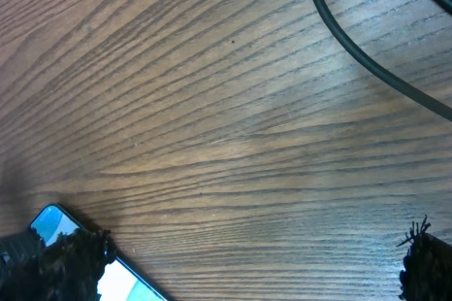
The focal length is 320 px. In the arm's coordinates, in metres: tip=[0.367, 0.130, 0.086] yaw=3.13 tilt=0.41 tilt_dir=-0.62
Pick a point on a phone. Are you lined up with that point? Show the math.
Phone: at (128, 293)
Spot straight below the gripper: (313, 162)
Offset right in the image ≈ -0.141 m
Offset up in the image ≈ -0.123 m
Image right, in the arm's axes = (cos(yaw), sin(yaw)) = (cos(3.13), sin(3.13)) = (-1.000, 0.012)
Image up, in the arm's axes = (-sin(yaw), cos(yaw)) = (-0.012, -1.000)
Move = offset right · image right + offset up · image up = -0.141 · (-1.000, 0.012) + (-0.123) · (-0.012, -1.000) = (0.142, 0.121) m
Goal = tip + move = (0.367, 0.130) + (0.142, 0.121) = (0.509, 0.251) m
Length of the move = √(0.142² + 0.121²) = 0.187 m
Lined up (within 0.02 m)? 0.187 ≥ 0.02, so no
